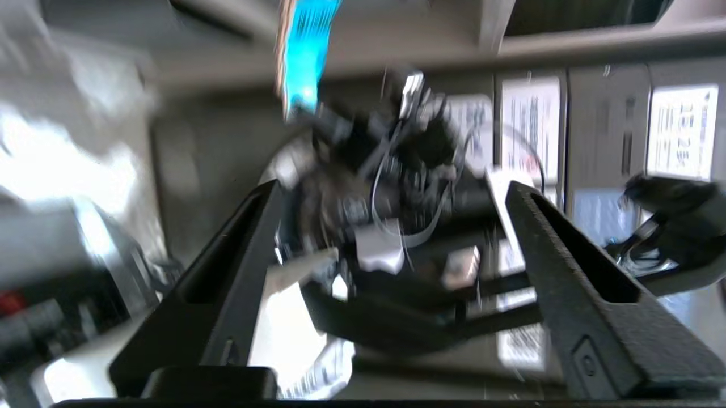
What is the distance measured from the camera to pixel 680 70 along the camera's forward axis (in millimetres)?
662

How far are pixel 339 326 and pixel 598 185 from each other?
0.675 metres

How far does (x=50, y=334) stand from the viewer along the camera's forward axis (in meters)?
0.538

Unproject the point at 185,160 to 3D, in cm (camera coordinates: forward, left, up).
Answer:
(96.6, 46.5, 12.4)

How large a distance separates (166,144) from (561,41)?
95.2 centimetres

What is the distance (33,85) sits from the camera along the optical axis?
734 millimetres

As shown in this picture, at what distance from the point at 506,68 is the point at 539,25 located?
3.60 inches

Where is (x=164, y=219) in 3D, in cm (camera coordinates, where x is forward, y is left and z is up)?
(102.5, 55.3, -3.4)

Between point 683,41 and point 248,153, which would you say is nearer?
point 683,41

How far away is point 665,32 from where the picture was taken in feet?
2.135

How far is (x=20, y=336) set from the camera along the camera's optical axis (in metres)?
0.496

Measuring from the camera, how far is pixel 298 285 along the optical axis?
326 millimetres

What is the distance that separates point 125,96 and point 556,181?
3.418ft

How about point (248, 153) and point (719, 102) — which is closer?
point (719, 102)

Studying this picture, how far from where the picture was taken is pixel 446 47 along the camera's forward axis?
29.43 inches

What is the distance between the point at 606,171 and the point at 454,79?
0.358 m

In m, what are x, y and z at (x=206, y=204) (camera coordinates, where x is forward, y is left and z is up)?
(0.977, 0.413, 0.007)

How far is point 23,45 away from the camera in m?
0.718

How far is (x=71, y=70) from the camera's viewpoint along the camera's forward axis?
2.630ft

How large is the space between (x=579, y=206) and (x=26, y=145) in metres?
1.122
